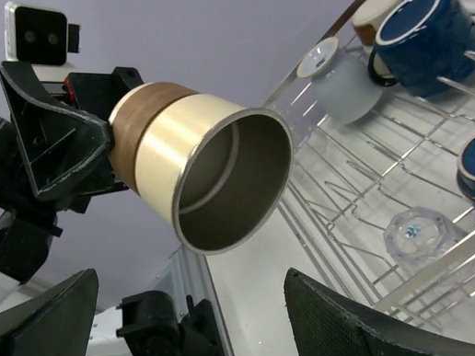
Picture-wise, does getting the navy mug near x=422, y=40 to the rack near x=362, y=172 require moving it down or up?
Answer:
down
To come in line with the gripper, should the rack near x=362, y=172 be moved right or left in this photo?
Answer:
left
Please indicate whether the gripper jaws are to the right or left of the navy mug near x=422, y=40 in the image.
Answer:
left
